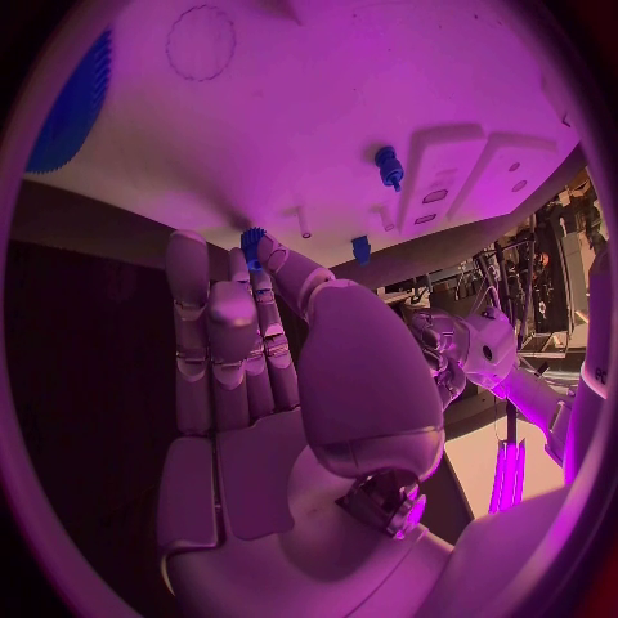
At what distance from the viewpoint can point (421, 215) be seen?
139 millimetres

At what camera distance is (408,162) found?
8.8 cm

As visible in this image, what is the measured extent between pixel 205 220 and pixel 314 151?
8.2 centimetres

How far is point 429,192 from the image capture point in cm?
10.5

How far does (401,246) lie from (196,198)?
10.41 inches

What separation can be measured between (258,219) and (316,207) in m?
0.045

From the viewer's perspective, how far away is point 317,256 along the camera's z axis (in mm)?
215

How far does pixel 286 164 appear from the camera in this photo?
0.083 metres

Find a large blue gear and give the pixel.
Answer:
[71, 104]

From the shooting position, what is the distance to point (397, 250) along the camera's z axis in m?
0.249

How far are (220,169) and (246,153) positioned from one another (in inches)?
0.61

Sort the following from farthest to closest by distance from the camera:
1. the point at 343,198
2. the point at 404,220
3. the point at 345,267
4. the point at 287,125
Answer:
1. the point at 345,267
2. the point at 404,220
3. the point at 343,198
4. the point at 287,125

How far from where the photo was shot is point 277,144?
70 mm

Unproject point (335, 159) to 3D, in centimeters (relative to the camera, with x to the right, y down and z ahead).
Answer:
(1.8, -6.9, 8.4)

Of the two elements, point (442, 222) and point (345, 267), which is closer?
point (442, 222)

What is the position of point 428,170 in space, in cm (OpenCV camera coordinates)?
(8.3, -7.4, 8.4)

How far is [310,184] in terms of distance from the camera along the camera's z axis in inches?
3.98

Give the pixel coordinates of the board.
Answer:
(388, 79)

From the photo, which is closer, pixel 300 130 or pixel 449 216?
pixel 300 130
